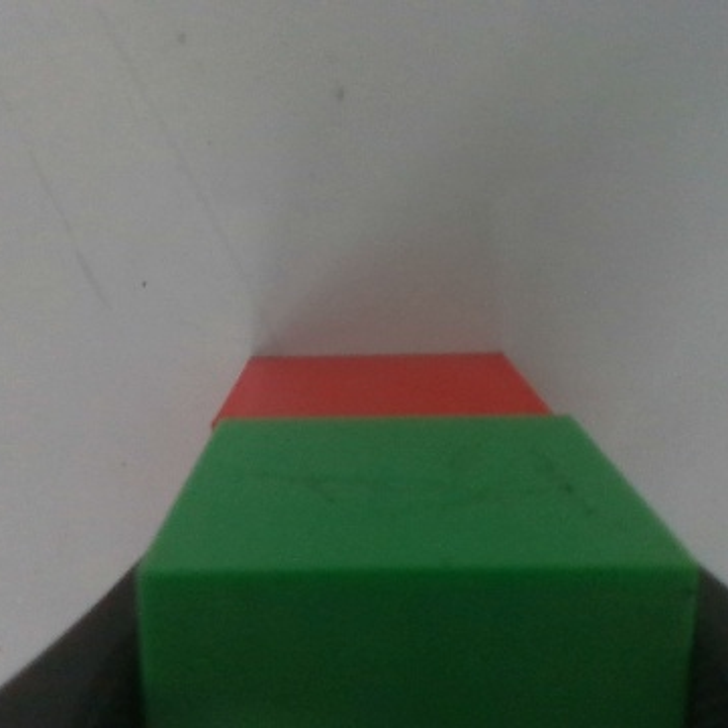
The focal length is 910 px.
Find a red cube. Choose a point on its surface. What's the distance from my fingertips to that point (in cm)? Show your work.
Where the fingertips would meet: pixel (412, 588), depth: about 11.9 cm
Red cube: pixel (379, 381), depth: about 16.4 cm
Ahead = object depth - fingertip depth = 16.4 - 11.9 = 4.5 cm
Right of the fingertips: about -0.5 cm
Down from the fingertips: about -2.6 cm
Distance = sqrt(ahead^2 + right^2 + down^2) = sqrt(4.5^2 + (-0.5)^2 + (-2.6)^2) = 5.2 cm
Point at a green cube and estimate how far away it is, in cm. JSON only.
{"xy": [415, 567], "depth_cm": 9.2}
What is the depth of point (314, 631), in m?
0.091
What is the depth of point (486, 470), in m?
0.121
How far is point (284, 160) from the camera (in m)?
0.168
